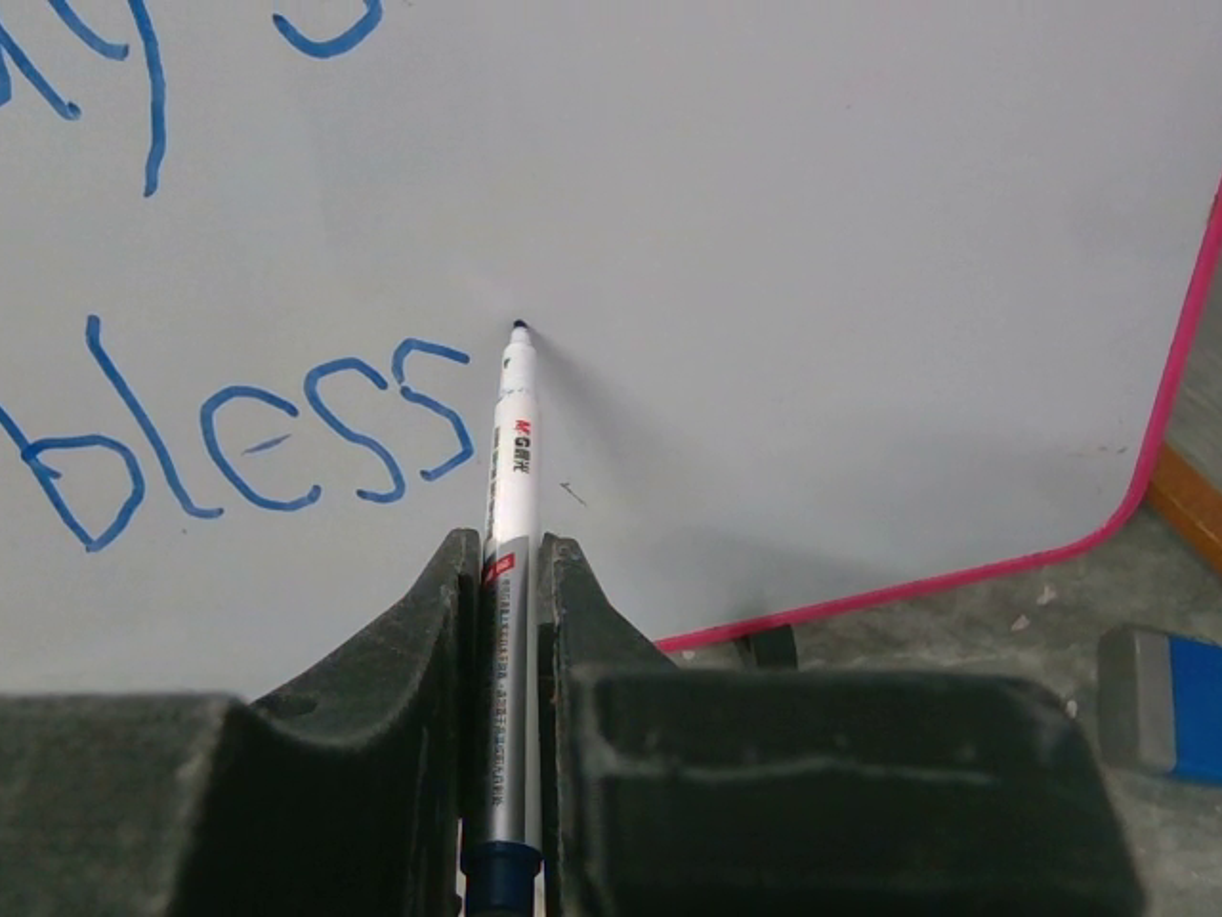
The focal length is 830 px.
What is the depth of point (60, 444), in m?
0.20
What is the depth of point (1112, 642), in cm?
27.9
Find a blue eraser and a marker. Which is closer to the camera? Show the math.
Blue eraser: pixel (1198, 707), depth ≈ 25.7 cm
Marker: pixel (501, 860), depth ≈ 9.8 cm
Compare the depths: 9.8 < 25.7
Closer to the camera: marker
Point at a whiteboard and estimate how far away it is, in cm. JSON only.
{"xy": [147, 249], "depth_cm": 17.7}
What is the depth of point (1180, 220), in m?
0.20
